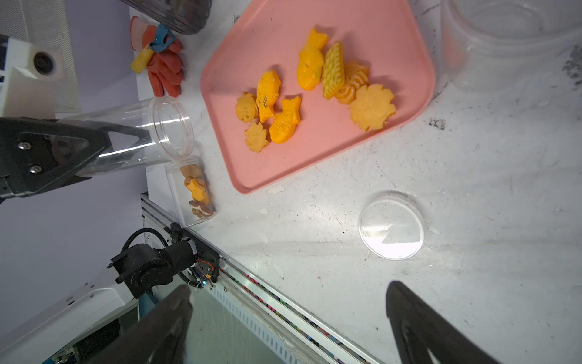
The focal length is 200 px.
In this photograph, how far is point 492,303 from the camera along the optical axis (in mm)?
189

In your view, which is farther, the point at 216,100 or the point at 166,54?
the point at 166,54

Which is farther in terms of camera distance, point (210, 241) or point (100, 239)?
point (100, 239)

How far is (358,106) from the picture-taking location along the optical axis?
0.213m

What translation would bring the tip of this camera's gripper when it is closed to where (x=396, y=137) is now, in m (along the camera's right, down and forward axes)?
(0.113, -0.090, 0.117)

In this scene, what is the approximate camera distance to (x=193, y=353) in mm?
636

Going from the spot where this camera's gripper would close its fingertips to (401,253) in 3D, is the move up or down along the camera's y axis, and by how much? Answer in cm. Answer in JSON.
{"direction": "down", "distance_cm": 2.9}

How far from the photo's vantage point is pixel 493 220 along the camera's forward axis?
17.9cm

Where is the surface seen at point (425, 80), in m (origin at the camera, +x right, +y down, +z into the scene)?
(0.125, -0.082, 0.185)

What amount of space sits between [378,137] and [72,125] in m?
0.306

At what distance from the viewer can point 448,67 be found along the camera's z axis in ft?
0.588

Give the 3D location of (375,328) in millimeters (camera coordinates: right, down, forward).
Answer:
(113, 181, 262)

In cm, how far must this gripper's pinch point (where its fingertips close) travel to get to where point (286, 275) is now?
26.4

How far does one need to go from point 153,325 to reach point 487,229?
252 millimetres

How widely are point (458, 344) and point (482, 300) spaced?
200 mm

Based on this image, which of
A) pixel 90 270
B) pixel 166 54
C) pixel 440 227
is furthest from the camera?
pixel 90 270

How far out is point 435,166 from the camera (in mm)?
198

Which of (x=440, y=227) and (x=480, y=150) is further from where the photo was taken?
(x=440, y=227)

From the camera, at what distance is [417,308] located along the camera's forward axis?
75mm

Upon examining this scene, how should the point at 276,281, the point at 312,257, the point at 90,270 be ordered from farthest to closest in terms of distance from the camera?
1. the point at 90,270
2. the point at 276,281
3. the point at 312,257

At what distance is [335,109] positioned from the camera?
0.794 feet

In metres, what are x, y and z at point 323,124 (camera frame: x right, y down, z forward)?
(0.045, -0.063, 0.254)

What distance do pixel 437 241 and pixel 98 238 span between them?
0.844 metres

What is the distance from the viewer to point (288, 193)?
30.8cm

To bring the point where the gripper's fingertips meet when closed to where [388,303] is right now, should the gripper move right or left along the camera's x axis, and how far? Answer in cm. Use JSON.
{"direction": "right", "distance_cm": 4.7}

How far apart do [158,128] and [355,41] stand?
8.88 inches

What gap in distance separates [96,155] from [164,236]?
0.486 meters
